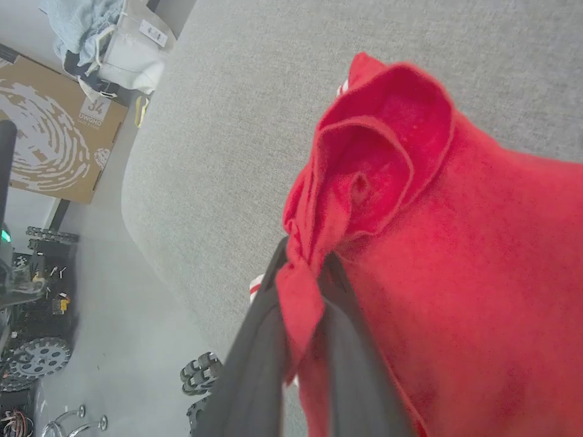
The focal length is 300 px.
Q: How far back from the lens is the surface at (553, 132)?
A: I'd say 12.0 cm.
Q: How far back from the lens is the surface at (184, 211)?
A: I'd say 29.2 cm.
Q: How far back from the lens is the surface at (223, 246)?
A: I'd say 24.5 cm.
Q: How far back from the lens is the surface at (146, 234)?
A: I'd say 34.1 cm.
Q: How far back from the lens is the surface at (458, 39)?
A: I'd say 15.1 cm.
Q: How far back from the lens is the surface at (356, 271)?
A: I'd say 12.9 cm.
